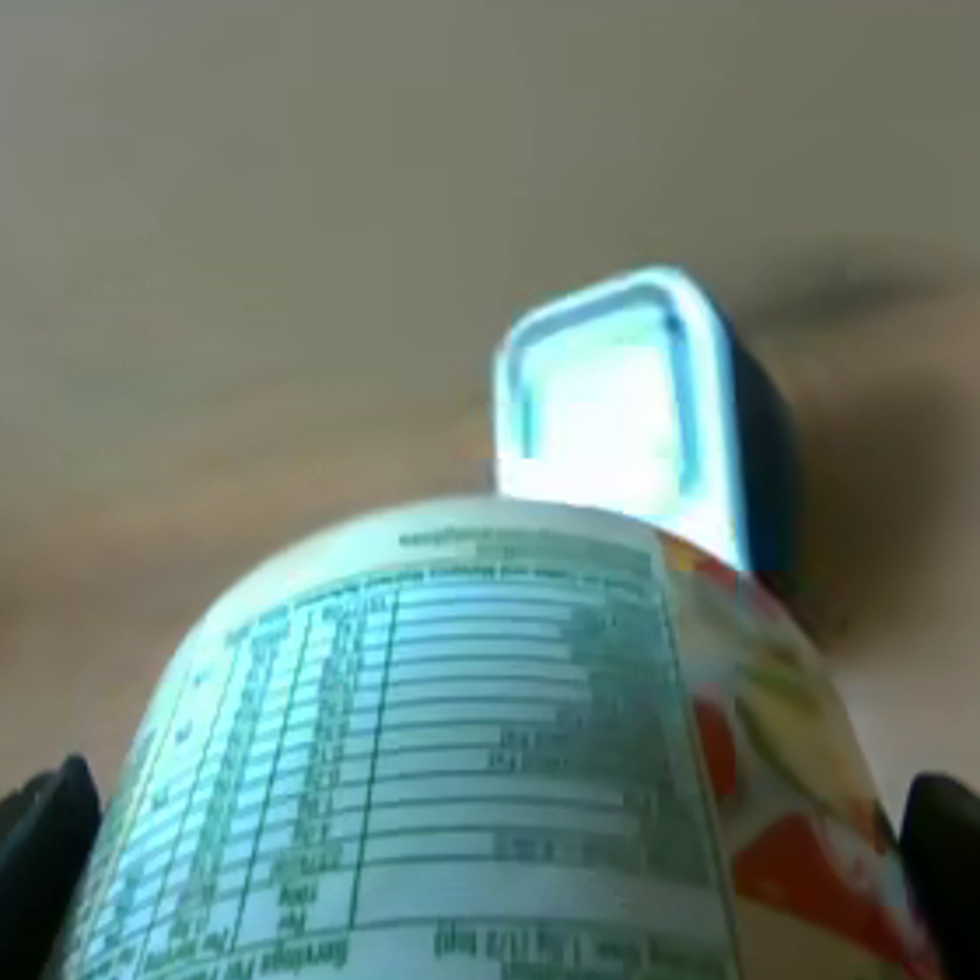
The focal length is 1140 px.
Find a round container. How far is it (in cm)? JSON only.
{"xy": [439, 785], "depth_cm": 6.9}
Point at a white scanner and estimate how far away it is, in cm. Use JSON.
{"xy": [638, 418], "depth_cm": 37.3}
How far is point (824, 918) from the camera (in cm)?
6.8
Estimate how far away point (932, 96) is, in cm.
35.8
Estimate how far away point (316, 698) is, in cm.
7.7
